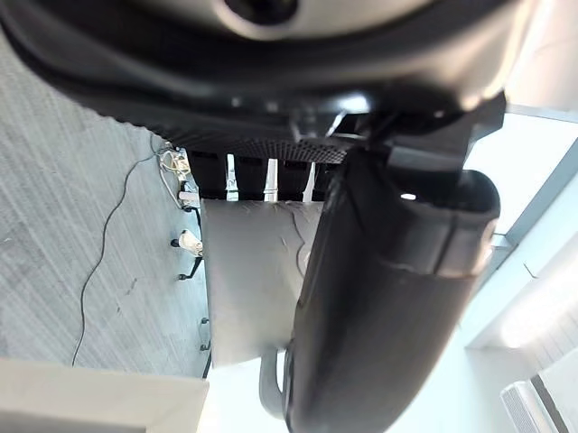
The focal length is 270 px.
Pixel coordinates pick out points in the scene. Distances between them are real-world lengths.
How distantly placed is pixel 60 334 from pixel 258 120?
1.40m

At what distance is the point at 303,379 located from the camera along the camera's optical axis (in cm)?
8.4

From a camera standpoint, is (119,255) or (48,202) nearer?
(48,202)

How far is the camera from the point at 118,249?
1.36m

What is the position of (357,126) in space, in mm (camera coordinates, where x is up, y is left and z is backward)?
(22, -13, -60)

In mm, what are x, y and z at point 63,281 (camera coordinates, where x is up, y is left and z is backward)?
(-205, 892, -1043)

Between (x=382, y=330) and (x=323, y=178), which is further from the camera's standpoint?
(x=323, y=178)

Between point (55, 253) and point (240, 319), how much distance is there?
48.72 inches

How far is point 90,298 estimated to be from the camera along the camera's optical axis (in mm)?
1197

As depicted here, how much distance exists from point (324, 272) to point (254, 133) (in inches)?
1.45

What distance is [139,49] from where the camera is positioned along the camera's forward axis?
45 millimetres

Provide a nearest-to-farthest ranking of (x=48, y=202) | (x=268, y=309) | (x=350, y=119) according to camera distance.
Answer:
(x=350, y=119), (x=268, y=309), (x=48, y=202)

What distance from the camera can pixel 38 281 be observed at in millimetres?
933

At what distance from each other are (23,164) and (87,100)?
113.6 cm

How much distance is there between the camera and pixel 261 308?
0.10 meters

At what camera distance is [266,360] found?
0.333ft

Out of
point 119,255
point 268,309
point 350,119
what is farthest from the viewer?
point 119,255

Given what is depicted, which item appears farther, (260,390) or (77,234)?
(77,234)

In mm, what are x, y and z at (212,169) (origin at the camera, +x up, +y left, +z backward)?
(24, 36, -114)

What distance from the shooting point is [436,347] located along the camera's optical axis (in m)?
0.07

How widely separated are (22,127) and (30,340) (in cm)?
69.2

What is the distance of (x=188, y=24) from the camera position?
4.3 cm

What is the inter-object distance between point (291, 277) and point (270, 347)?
0.03 m
